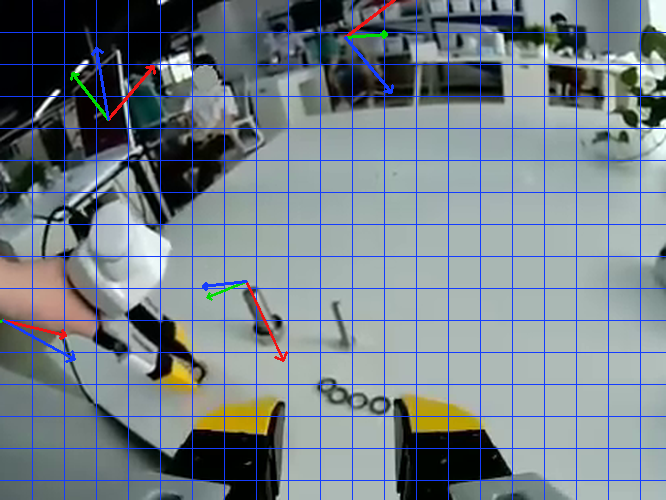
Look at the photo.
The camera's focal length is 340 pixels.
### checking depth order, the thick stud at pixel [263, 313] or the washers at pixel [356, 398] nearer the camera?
washers

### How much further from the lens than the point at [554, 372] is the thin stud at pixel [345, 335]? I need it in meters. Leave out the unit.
0.081

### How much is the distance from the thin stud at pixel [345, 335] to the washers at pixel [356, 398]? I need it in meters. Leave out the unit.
0.065

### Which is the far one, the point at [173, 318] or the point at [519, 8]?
point at [519, 8]

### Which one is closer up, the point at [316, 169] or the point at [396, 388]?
point at [396, 388]

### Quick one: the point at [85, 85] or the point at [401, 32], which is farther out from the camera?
point at [401, 32]

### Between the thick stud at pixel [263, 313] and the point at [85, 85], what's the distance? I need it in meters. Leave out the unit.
0.863

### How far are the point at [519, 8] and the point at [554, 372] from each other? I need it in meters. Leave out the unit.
5.196

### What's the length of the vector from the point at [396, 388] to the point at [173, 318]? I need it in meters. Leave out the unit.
0.318

